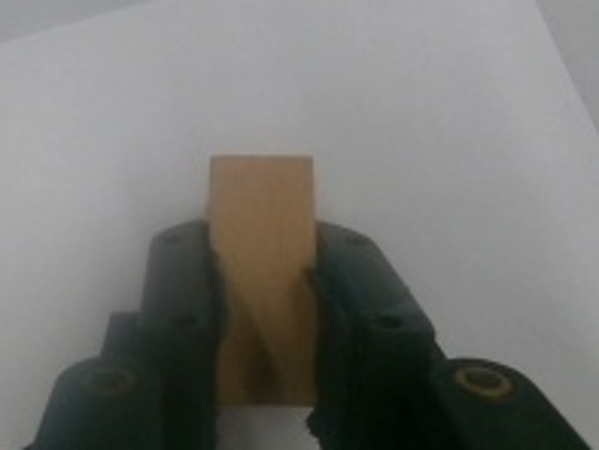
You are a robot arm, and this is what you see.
depth separation the spot at (x=296, y=384) to the spot at (x=384, y=104) (mm)	37
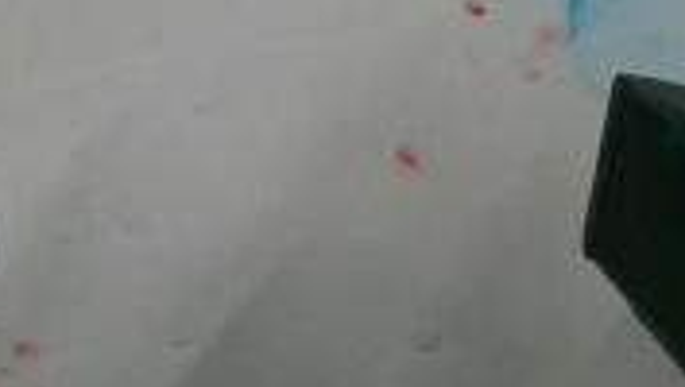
depth separation the spot at (x=419, y=203) to the spot at (x=102, y=29) (mm)	23
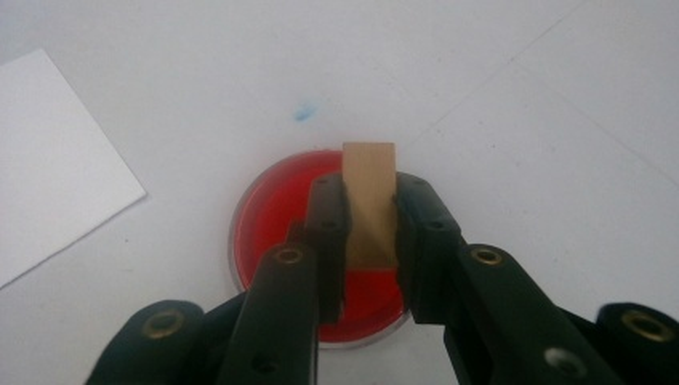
depth separation the spot at (x=394, y=185) to the spot at (x=375, y=299) (mm)	30
